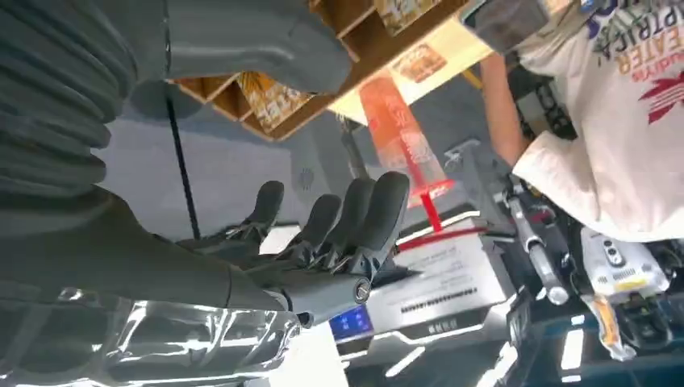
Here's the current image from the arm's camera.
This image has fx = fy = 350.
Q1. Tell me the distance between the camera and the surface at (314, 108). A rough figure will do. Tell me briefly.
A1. That's 0.27 m.

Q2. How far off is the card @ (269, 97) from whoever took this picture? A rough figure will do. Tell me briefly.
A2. Depth: 0.26 m.

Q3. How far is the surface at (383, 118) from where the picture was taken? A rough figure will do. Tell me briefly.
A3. The depth is 0.49 m.

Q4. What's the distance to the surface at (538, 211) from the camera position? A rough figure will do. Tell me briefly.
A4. Around 1.94 m.

